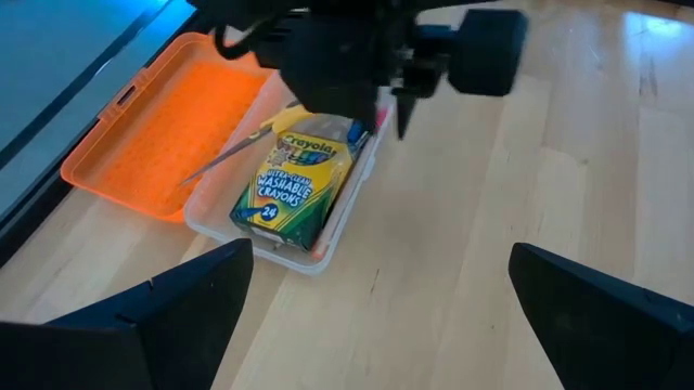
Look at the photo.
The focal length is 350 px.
- Give me the side offset to the green-yellow crayon box near column 295, row 185, measured from the fingertips. Round it. Tell me briefly.
- 6 centimeters left.
- What planar move lines the claw up with the yellow-handled scissors near column 286, row 119, no forward motion? Round it. Answer in a sentence.
- Shift it 7 centimeters left and 1 centimeter up.
- How far forward, along the gripper's axis, is the green-yellow crayon box near column 295, row 185 from the tips of the jaws? Round it. Tell me briefly.
- About 19 centimeters.
- After going 30 centimeters forward, am I still short of the yellow-handled scissors near column 286, row 119? Answer yes or no.
- no
